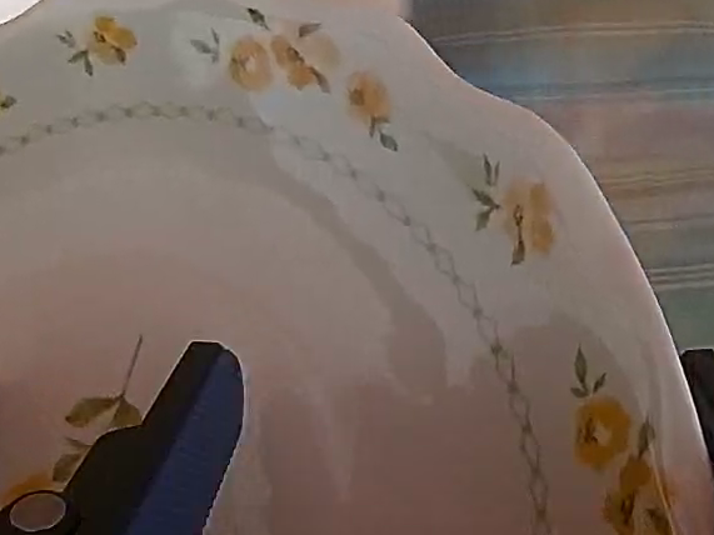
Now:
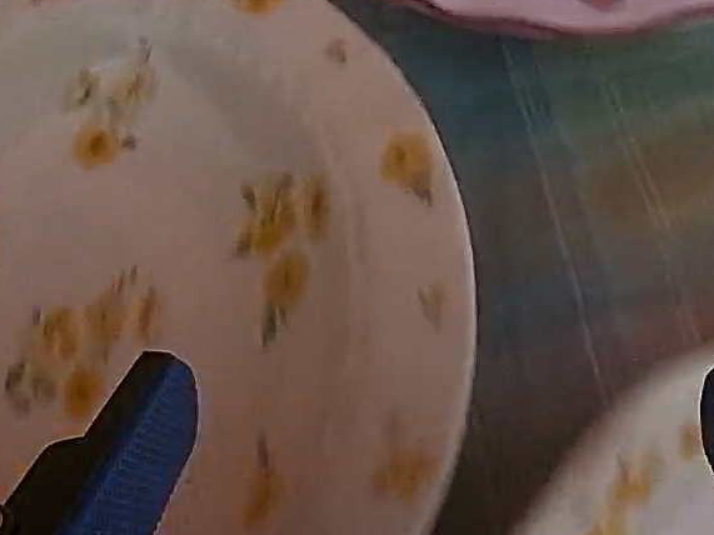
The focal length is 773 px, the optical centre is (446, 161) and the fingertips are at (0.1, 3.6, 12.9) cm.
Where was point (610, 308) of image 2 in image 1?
[529, 93]
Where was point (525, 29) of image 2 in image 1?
out of view
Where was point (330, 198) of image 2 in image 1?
out of view
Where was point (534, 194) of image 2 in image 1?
[489, 3]
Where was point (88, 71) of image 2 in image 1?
out of view
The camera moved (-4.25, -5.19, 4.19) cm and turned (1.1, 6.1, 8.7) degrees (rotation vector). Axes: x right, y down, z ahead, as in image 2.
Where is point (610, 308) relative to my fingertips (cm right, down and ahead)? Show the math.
Match in image 1: (529, 93)
Lens distortion: small
With the camera's turn undone = (529, 93) rotated by (-1.1, -6.1, -8.7) degrees = (437, 103)
Disparity in y = 103 - 308 = -205 px
Pixels from centre = 103 - 161 = -58 px
Depth = (focal length * move down - pixels from centre * move ahead) / disparity = (773 * (-5.19) - (-58) * 4.19) / (-205) = (-4011.87 - (-243.02)) / (-205) = -3768.85 / (-205) = 18.4 cm
Right of the camera = (x - centre x) * depth / focal length = (610 - 446) * 18.4 / 773 = 3.9 cm
Down from the camera = (y - centre y) * depth / focal length = (308 - 161) * 18.4 / 773 = 3.5 cm
Offset = (right, down, depth) - fingertips = (3.9, 3.5, 18.4) - (0.1, 3.6, 12.9) = (3.8, -0.1, 5.5) cm
Would closing now pinch that exact spot? no
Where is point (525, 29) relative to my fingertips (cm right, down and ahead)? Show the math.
Match in image 1: out of view, so can't triangulate
Depth ≈ 17.9 cm
Right of the camera = (x - centre x) * depth / focal length = (525 - 446) * 17.9 / 773 = 1.8 cm
Down from the camera = (y - centre y) * depth / focal length = (29 - 161) * 17.9 / 773 = -3.1 cm
Offset = (right, down, depth) - fingertips = (1.8, -3.1, 17.9) - (0.1, 3.6, 12.9) = (1.7, -6.7, 5.0) cm
Would closing now pinch that exact spot? no
